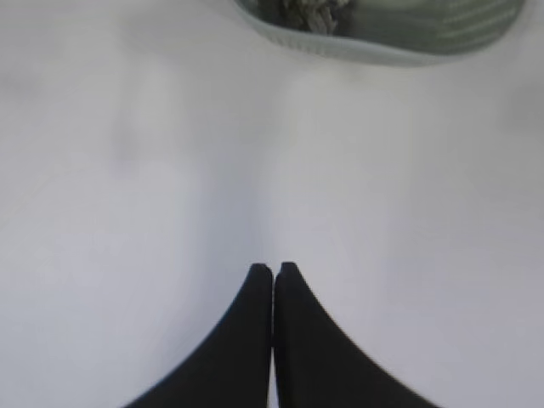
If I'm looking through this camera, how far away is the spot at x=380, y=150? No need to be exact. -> ~294 mm
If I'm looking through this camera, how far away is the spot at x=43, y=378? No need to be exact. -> ~325 mm
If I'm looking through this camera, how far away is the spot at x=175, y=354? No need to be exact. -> ~319 mm
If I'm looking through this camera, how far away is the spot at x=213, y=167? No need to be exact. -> ~301 mm
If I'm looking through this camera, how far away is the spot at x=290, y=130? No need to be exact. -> ~295 mm
